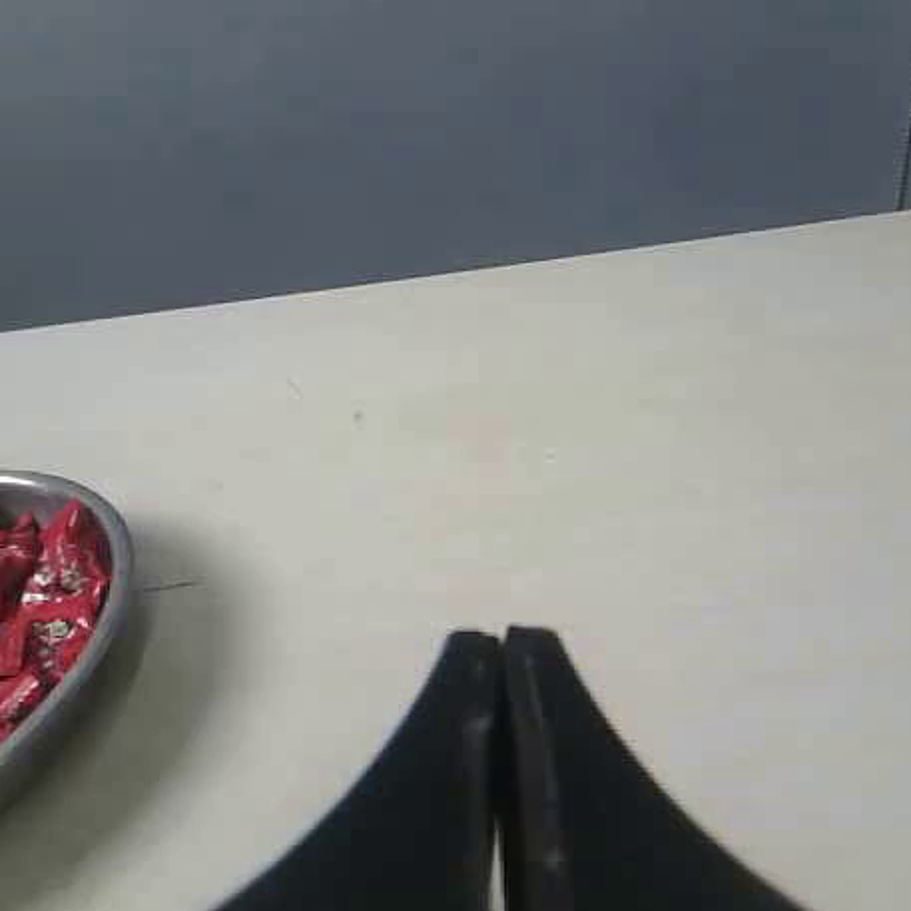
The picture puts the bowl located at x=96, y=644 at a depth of 346 mm.
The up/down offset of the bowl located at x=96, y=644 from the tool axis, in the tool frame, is 117 mm down.
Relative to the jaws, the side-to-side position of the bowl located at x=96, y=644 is 141 mm to the left.
